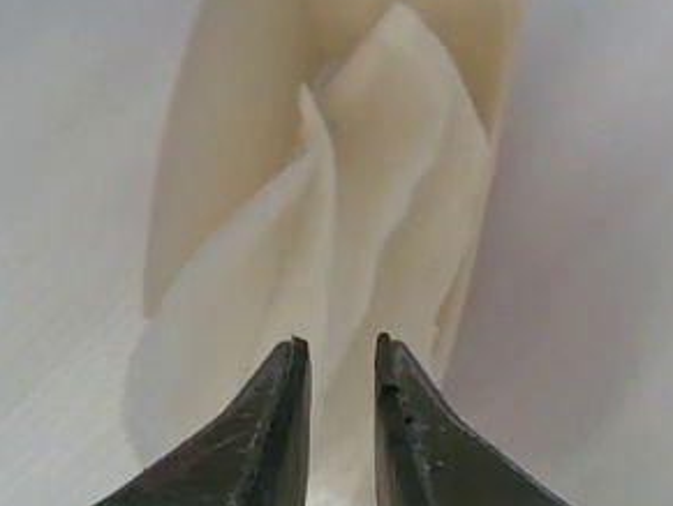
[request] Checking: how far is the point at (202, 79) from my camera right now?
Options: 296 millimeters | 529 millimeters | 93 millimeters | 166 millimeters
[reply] 296 millimeters
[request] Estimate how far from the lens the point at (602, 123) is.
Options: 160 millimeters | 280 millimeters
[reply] 280 millimeters
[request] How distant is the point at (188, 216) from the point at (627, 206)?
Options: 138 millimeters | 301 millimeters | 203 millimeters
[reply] 138 millimeters
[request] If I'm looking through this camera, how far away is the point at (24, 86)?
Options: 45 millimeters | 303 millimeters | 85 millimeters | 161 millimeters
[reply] 303 millimeters
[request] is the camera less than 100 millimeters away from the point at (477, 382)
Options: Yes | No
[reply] No
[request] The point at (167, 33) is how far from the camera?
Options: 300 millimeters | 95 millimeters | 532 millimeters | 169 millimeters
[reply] 300 millimeters
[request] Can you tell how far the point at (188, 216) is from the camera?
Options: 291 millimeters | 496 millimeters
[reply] 291 millimeters
